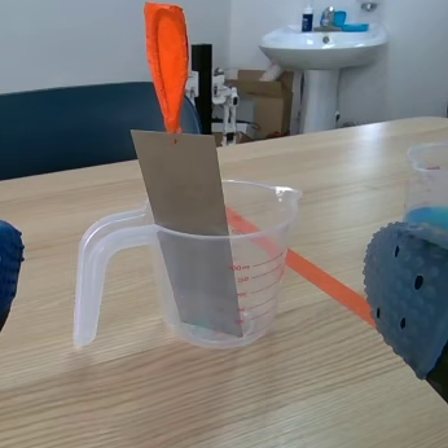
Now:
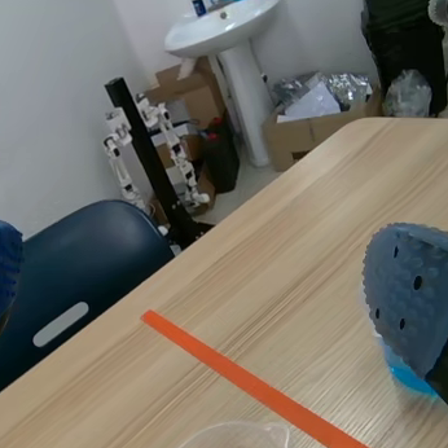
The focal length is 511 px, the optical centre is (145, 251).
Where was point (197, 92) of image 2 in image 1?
[270, 101]
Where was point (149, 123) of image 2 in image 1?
[216, 100]
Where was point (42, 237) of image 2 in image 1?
[91, 89]
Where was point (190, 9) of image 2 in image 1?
[298, 22]
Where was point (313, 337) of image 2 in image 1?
[330, 220]
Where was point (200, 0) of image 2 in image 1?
[310, 16]
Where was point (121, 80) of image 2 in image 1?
[208, 46]
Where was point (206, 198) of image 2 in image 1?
hidden
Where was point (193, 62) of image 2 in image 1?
[278, 72]
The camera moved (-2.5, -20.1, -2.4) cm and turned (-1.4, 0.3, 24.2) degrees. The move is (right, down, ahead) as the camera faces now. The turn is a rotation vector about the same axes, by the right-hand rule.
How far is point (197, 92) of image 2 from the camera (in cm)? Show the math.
Same point in image 1: (270, 101)
Lens distortion: small
Without the rotation = (270, 101) rotated by (1.4, -0.3, -24.2) degrees = (193, 50)
Disparity in y = 50 - 92 = -42 px
Pixels from centre = 50 - 251 = -201 px
Depth = (focal length * move down - pixels from centre * move ahead) / disparity = (511 * (-20.1) - (-201) * (-2.4)) / (-42) = (-10271.1 - 482.4) / (-42) = -10753.5 / (-42) = 256.0 cm
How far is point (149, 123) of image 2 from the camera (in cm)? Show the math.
Same point in image 1: (216, 100)
Lens distortion: small
Without the rotation = (216, 100) rotated by (1.4, -0.3, -24.2) degrees = (143, 71)
Disparity in y = 71 - 123 = -52 px
Pixels from centre = 71 - 251 = -180 px
Depth = (focal length * move down - pixels from centre * move ahead) / disparity = (511 * (-20.1) - (-180) * (-2.4)) / (-52) = (-10271.1 - 432) / (-52) = -10703.1 / (-52) = 205.8 cm
